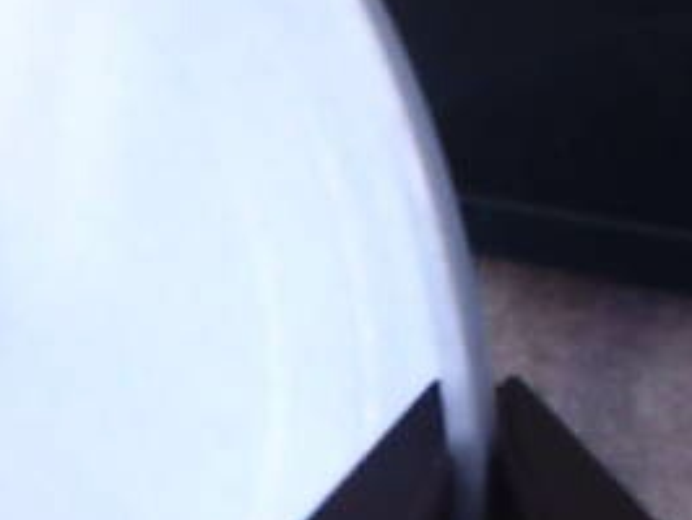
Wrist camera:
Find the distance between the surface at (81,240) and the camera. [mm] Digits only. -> 161
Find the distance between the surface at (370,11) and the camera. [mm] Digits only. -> 97
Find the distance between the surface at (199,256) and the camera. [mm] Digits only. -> 149
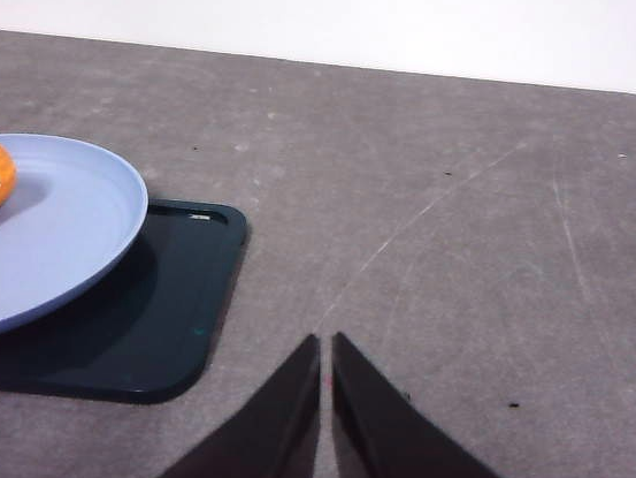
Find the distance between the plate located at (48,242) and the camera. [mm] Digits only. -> 320
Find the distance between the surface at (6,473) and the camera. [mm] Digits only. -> 210
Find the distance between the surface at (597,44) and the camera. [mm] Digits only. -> 637
